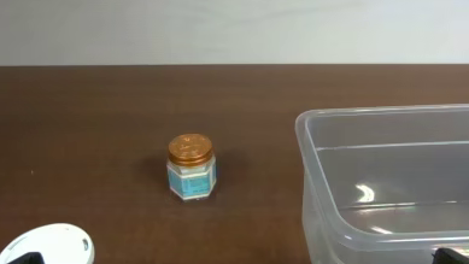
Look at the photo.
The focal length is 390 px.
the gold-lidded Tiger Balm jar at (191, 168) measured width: 4.1 cm
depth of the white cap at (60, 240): 16.3 cm
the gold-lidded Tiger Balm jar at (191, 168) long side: 5.9 cm
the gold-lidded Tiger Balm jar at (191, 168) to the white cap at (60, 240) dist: 18.1 cm
